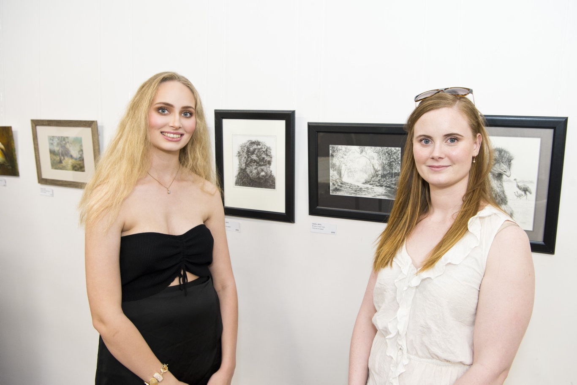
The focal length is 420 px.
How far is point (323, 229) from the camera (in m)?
2.570
